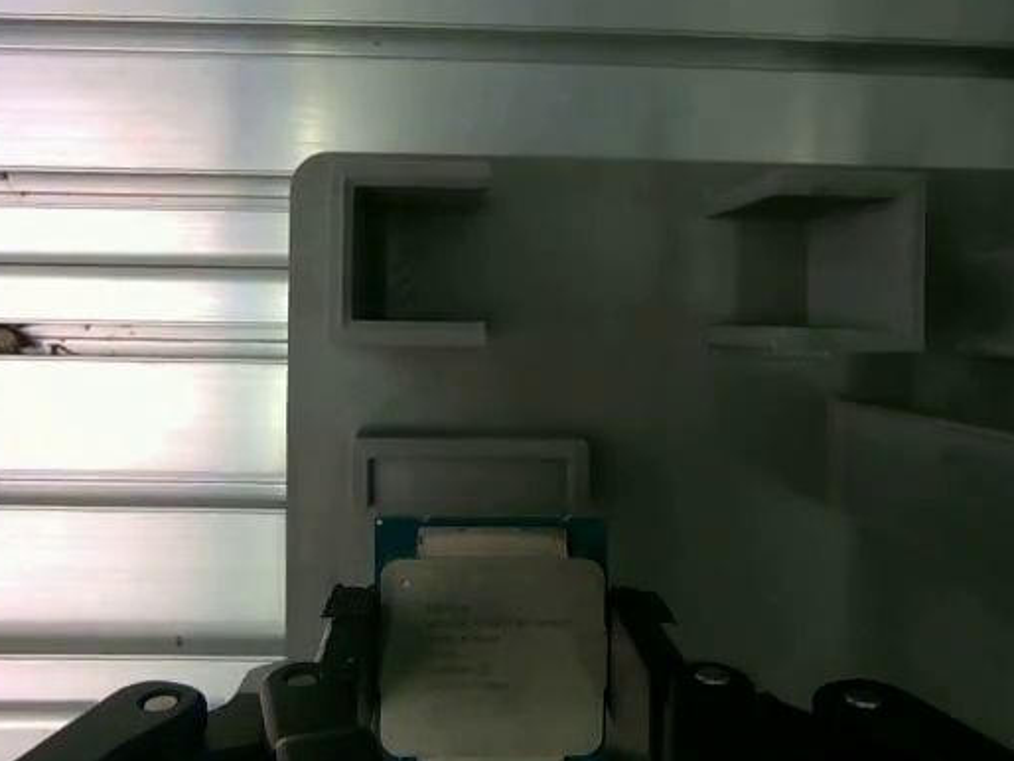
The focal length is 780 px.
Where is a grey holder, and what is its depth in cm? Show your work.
Location: (829, 239)
Opposite edges: (736, 261), (924, 261)
Size in the image = 924 − 736 = 188 px
Actual size ≈ 4.6 cm
Depth = focal length × actual size ÷ size in the image = 780 × 4.6 ÷ 188 = 19.1 cm
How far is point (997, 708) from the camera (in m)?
0.21
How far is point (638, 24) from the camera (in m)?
0.21
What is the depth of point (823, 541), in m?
0.20
